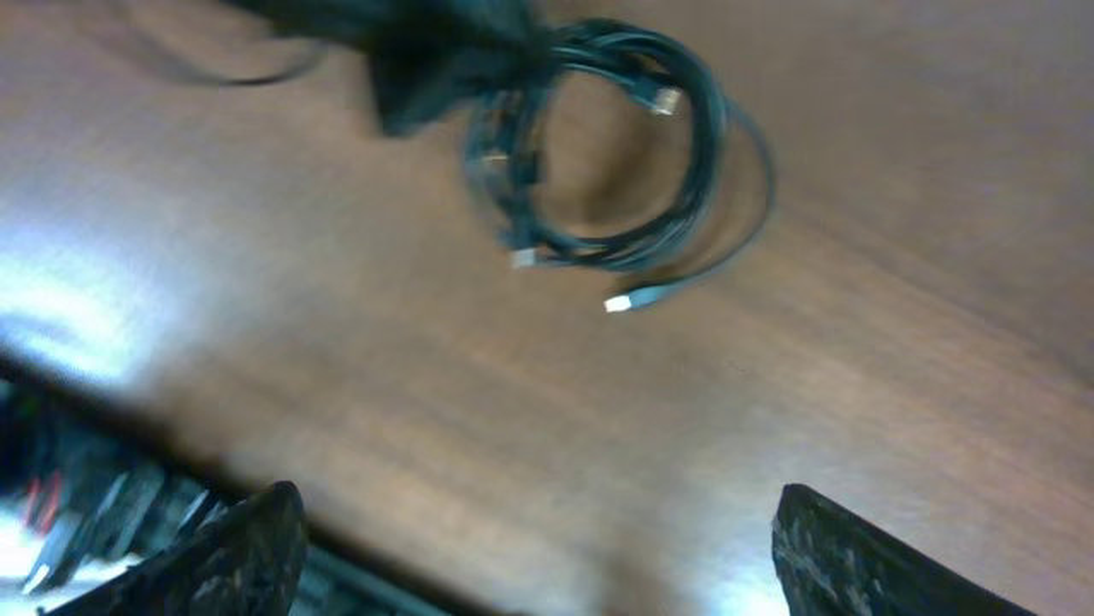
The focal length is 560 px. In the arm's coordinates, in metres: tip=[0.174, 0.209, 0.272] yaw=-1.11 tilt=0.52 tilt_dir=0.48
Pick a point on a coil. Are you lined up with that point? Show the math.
Coil: pixel (607, 154)
Where the gripper would land: (547, 393)
Gap right in the picture ~ 0.041 m
Gap up in the picture ~ 0.170 m
Picture right, in the arm's axes = (cos(yaw), sin(yaw)) = (cos(-1.11), sin(-1.11)) = (0.445, -0.896)
Picture up, in the arm's axes = (-sin(yaw), cos(yaw)) = (0.896, 0.445)
Move = gap right * picture right + gap up * picture up = 0.041 * (0.445, -0.896) + 0.170 * (0.896, 0.445) = (0.171, 0.039) m
Goal = tip + move = (0.174, 0.209) + (0.171, 0.039) = (0.345, 0.248) m
Distance to move = sqrt(0.171**2 + 0.039**2) = 0.175 m
Lined up (within 0.02 m)? 0.175 >= 0.02, so no
